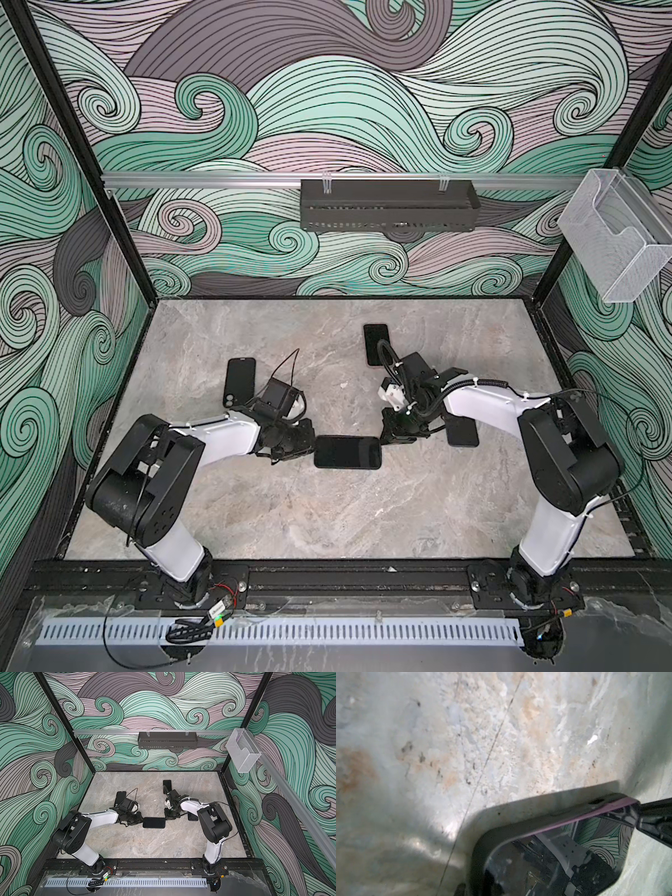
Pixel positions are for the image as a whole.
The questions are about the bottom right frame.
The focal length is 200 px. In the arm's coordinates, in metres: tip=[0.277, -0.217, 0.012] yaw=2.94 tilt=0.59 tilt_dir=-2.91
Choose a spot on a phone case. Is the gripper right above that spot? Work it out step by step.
Phone case: at (537, 820)
Where the gripper would land: (475, 895)
Error right in the picture ≈ 0.041 m
Error up in the picture ≈ 0.024 m
Picture right, in the arm's axes = (cos(yaw), sin(yaw)) = (cos(2.94), sin(2.94)) = (-0.980, 0.200)
Picture up, in the arm's axes = (-sin(yaw), cos(yaw)) = (-0.200, -0.980)
Move = error right · picture right + error up · picture up = 0.041 · (-0.980, 0.200) + 0.024 · (-0.200, -0.980) = (-0.045, -0.015) m
Goal = tip + move = (0.277, -0.217) + (-0.045, -0.015) = (0.232, -0.232) m
Distance to move = √((-0.045)² + (-0.015)²) = 0.047 m
Lined up (within 0.02 m)? 0.047 ≥ 0.02, so no
